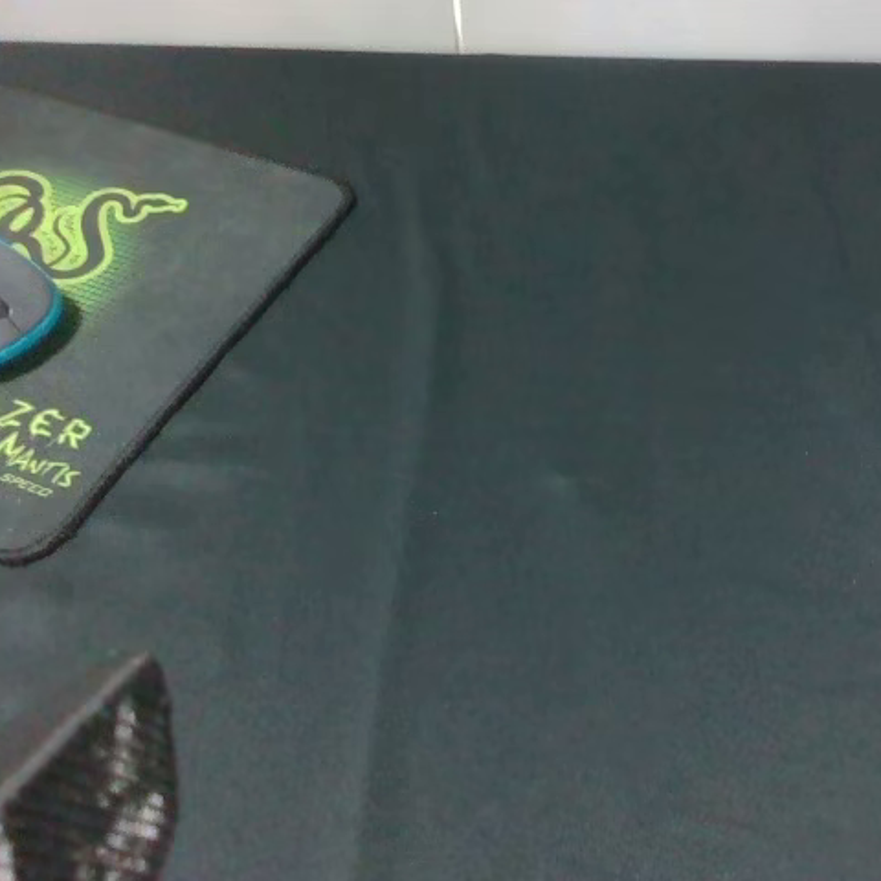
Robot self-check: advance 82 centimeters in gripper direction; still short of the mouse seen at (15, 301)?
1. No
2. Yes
1
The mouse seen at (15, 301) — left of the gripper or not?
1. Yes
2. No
1
